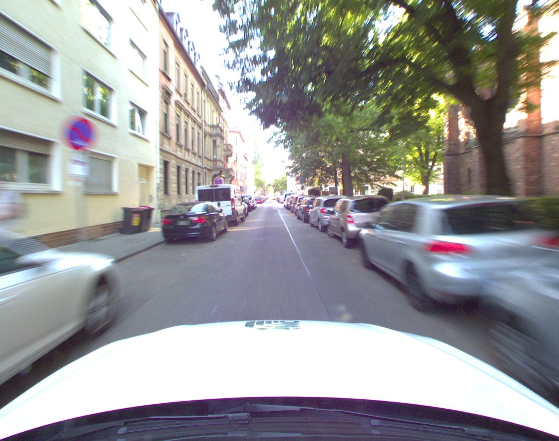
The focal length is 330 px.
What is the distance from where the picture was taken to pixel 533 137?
22469mm

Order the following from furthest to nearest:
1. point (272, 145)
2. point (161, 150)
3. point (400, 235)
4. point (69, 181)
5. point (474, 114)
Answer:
1. point (272, 145)
2. point (161, 150)
3. point (474, 114)
4. point (69, 181)
5. point (400, 235)

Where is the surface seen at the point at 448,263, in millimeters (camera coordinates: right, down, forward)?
(2017, 503, 4138)

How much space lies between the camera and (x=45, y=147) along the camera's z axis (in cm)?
914

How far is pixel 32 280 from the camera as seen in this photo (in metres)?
2.74

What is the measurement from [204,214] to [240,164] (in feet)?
192

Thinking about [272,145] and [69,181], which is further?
[272,145]

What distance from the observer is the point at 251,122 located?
16.1 metres

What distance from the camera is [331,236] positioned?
489 inches

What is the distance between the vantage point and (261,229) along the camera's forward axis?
1507cm

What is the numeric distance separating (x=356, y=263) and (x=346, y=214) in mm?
2529

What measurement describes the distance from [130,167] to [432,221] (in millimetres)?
13390

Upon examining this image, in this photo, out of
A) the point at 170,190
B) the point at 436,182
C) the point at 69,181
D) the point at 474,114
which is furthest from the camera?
the point at 436,182

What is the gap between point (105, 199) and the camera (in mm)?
12277

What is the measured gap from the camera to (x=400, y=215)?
532 centimetres

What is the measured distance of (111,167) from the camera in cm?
1278

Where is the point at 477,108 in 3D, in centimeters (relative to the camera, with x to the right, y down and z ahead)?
(634, -357, 1070)

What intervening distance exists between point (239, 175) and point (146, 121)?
1969 inches

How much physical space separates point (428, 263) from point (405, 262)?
747mm

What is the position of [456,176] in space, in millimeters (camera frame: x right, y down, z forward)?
(16854, -4202, 32313)

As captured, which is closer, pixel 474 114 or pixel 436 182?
pixel 474 114

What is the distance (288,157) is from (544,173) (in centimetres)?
2386

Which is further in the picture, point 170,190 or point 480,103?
point 170,190
